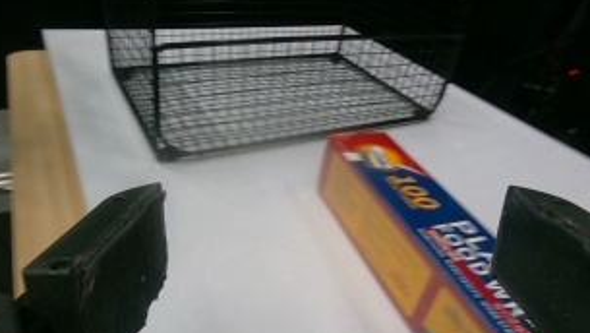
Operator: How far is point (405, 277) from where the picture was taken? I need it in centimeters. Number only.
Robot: 24.4
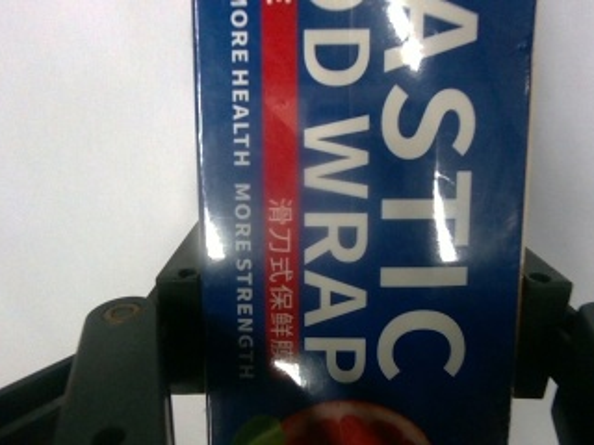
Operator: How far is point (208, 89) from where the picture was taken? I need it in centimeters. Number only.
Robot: 6.0
